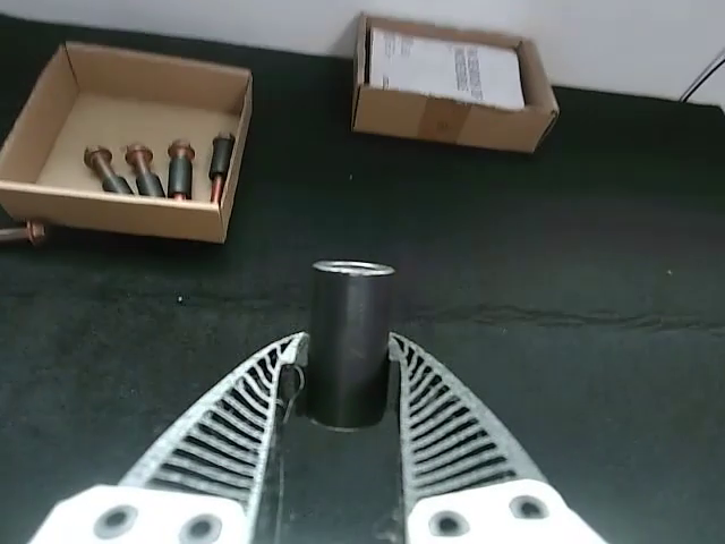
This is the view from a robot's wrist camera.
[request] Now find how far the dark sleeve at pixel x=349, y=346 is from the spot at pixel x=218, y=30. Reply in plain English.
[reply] The dark sleeve at pixel x=349, y=346 lies at a distance from the spot at pixel x=218, y=30 of about 497 mm.
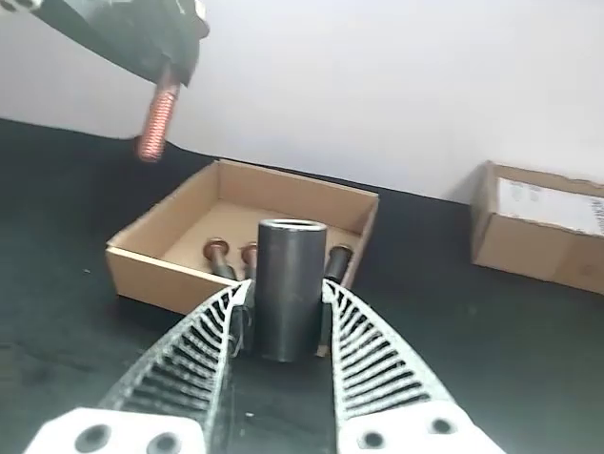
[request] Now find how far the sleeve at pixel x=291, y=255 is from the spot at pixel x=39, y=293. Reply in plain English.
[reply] The sleeve at pixel x=291, y=255 lies at a distance from the spot at pixel x=39, y=293 of about 270 mm.
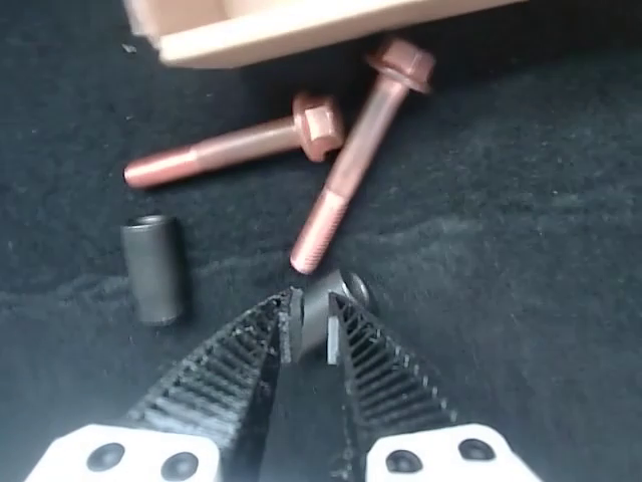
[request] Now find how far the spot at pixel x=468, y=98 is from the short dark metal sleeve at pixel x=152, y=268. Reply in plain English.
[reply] The spot at pixel x=468, y=98 lies at a distance from the short dark metal sleeve at pixel x=152, y=268 of about 116 mm.
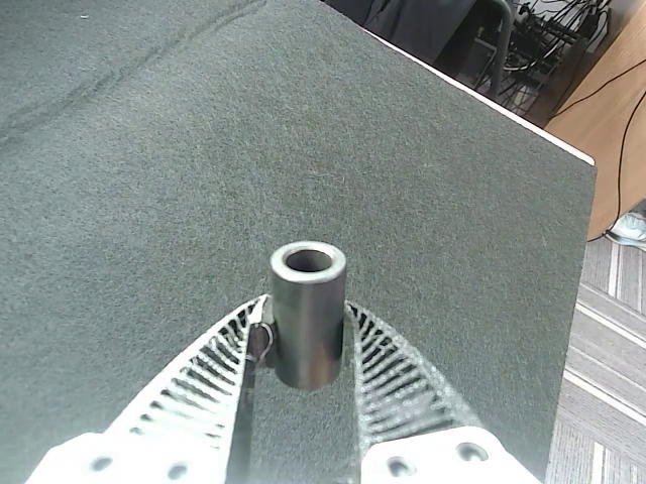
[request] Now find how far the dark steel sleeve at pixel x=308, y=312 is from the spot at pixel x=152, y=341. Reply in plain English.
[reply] The dark steel sleeve at pixel x=308, y=312 lies at a distance from the spot at pixel x=152, y=341 of about 117 mm.
